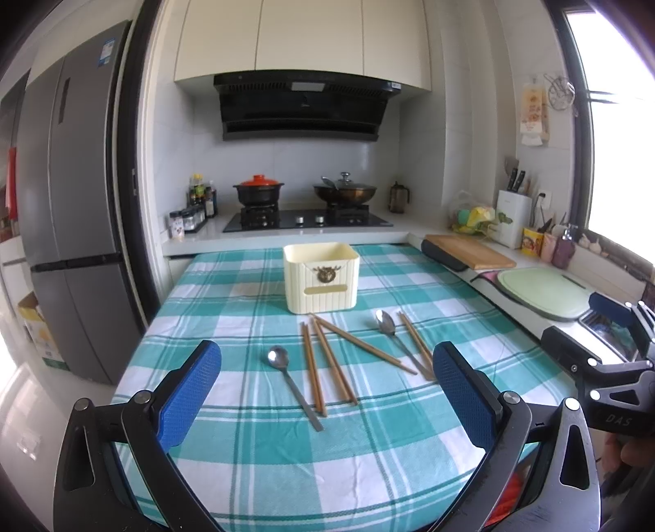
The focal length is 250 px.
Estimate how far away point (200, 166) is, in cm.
126.2
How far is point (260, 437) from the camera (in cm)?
27.7
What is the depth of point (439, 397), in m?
0.338
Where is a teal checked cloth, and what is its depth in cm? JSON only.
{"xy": [389, 460], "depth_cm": 24.3}
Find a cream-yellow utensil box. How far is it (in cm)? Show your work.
Position in the image: (321, 274)
Edge pixels: (284, 279), (358, 276)
Span in the image = √((358 − 284)² + (279 − 276)²) = 74 px
Physical span ≈ 16.2 cm
Depth = focal length × physical span / span in the image = 250 × 16.2 / 74 = 54.7 cm
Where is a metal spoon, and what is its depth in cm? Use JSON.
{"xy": [278, 357], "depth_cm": 41.0}
